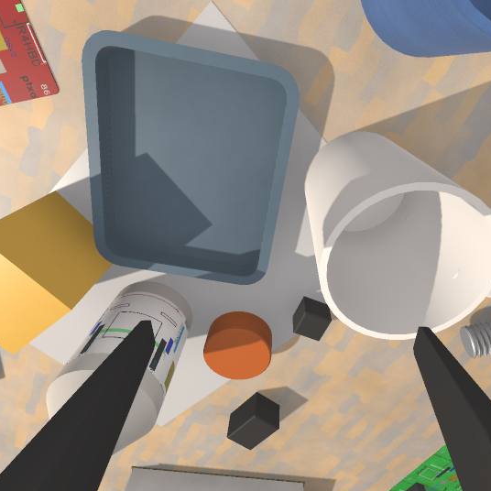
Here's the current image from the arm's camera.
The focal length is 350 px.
<question>How far is it, along the gripper's heading, from the fingertips to the block at (26, 271) in mm? Tell me briefly.</question>
<answer>Roughly 77mm ahead of the tips.</answer>
<question>Along the gripper's pointing direction, how far is the fingertip plane from the bottle in mm? Tell me briefly.</question>
<answer>Around 81mm to go.</answer>
<question>Lining up with the cylinder — what's the left/right and up/down move for the gripper in mm? Tell me briefly.</question>
<answer>38mm left and 124mm down, then it's aligned.</answer>
<question>Tell me whether the bottle is left or right of the end effector. Tell me briefly.</question>
<answer>The answer is left.</answer>
